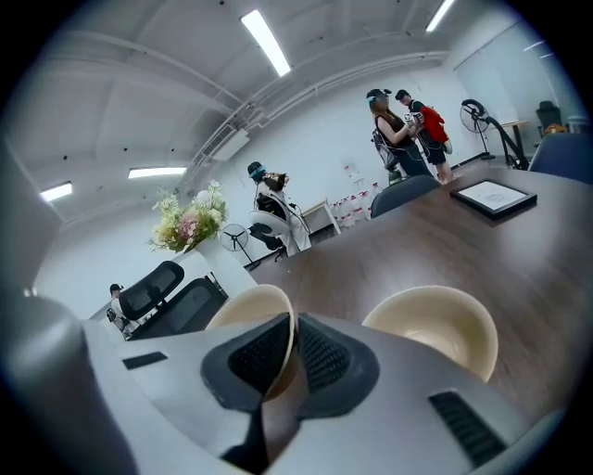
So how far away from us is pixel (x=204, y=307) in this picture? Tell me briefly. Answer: It's 62.8 cm away.
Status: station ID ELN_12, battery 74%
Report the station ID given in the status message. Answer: ELN_12
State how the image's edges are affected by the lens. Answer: The wide fisheye view bends straight lines and leaves the corners dark.
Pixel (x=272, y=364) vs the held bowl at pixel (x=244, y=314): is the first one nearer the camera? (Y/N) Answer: Y
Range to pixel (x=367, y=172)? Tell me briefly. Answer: The camera is 251.6 cm from pixel (x=367, y=172).
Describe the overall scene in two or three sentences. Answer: A gripper reaches over a brown wooden table with two cream bowls, one of them between its dark fingertips. Around the table are office chairs, a bunch of flowers and a black-framed flat item. Several people wearing headgear stand in the white-walled room behind, along with some fans.
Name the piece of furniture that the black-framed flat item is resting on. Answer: The brown wooden table
